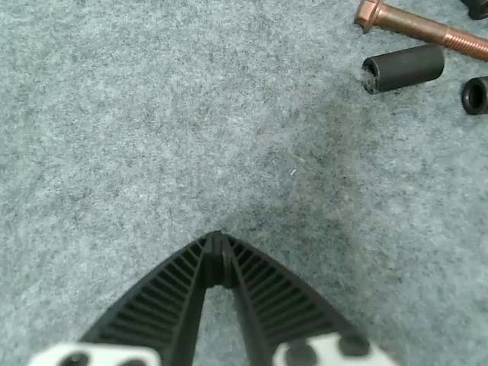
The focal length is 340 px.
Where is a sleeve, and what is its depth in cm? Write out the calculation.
Pixel: (404, 67)
Endpoints: (372, 75), (444, 59)
Size in pixels = √((444 − 372)² + (75 − 59)²) = 74 px
Real size ≈ 3.4 cm
Depth = focal length × real size ÷ size in pixels = 340 × 3.4 ÷ 74 = 15.6 cm
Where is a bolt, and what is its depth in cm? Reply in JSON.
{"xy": [428, 30], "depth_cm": 17.8}
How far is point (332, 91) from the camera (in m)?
0.18
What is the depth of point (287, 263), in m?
0.15
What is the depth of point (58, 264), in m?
0.16
